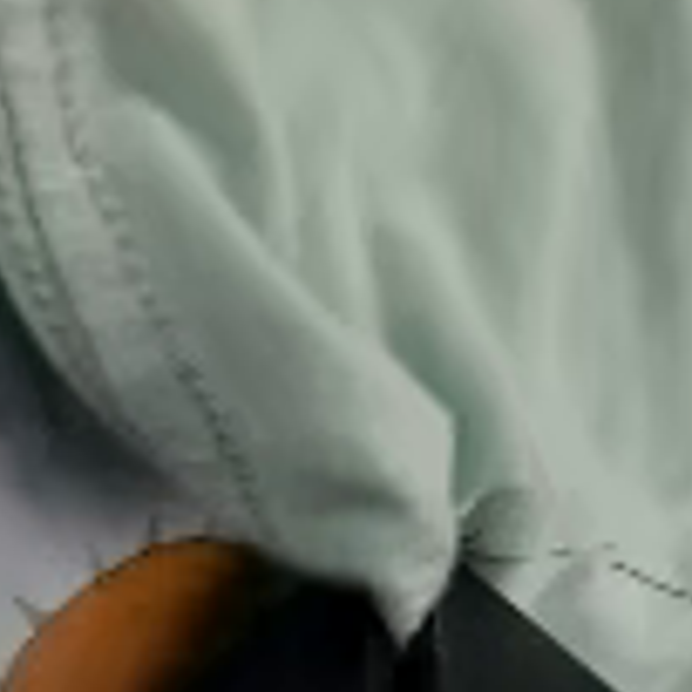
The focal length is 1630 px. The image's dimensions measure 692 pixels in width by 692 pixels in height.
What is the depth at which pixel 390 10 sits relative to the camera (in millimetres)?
163

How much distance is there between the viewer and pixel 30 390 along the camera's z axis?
0.153 m

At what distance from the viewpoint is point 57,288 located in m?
0.138

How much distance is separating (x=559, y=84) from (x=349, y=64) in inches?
1.21

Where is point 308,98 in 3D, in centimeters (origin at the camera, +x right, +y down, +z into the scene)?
(-0.4, -2.4, 15.7)

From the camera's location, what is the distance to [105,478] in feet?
0.537

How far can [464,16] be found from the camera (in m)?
0.169

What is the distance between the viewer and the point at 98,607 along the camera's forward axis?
17.2 centimetres

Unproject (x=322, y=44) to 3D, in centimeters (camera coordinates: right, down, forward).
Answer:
(-0.2, -2.9, 15.8)

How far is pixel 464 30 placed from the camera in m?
0.169

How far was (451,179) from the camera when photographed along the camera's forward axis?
0.581ft

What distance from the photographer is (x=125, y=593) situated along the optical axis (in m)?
0.173

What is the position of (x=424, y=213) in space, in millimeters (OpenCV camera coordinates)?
(8, -14, 176)
